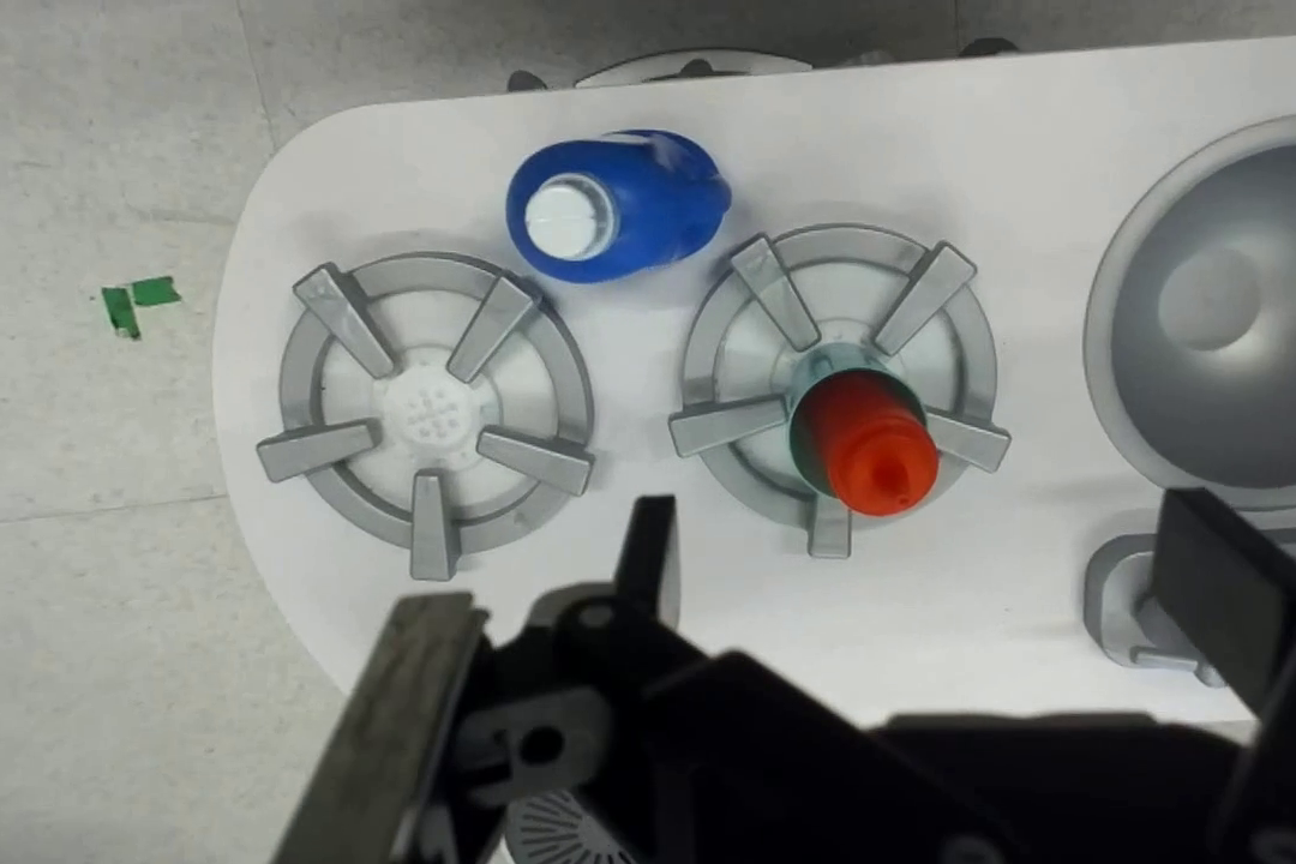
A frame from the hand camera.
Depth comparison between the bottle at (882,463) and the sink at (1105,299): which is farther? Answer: the sink
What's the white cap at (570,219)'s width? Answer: 25 millimetres
